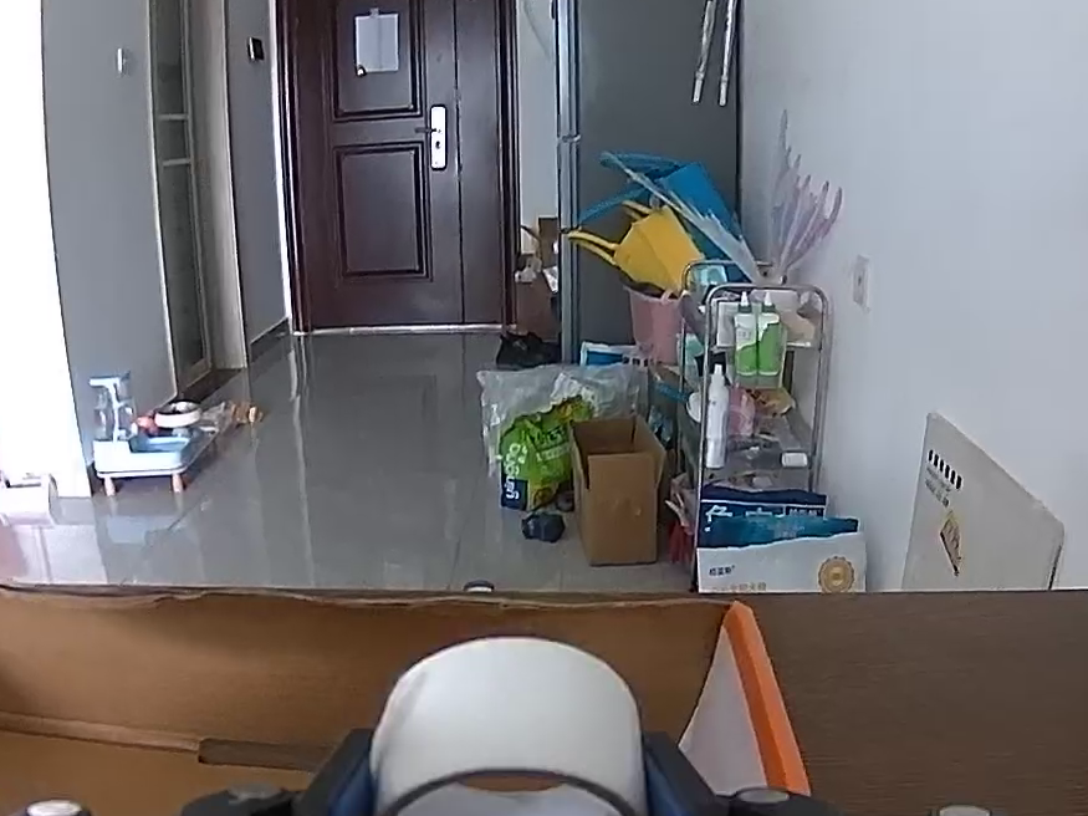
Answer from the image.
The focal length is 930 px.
Prompt: Of the box at (601, 459) and the white tape roll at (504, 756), which is smaller once you account for perspective?
Response: The white tape roll.

Prompt: If a person carried the box at (601, 459) to the white tape roll, would they be moving it farther from the camera or closer to the camera?
Response: Closer.

Prompt: Direction in the image for moving the box at (601, 459) to the white tape roll? Answer up or down.
Response: Down.

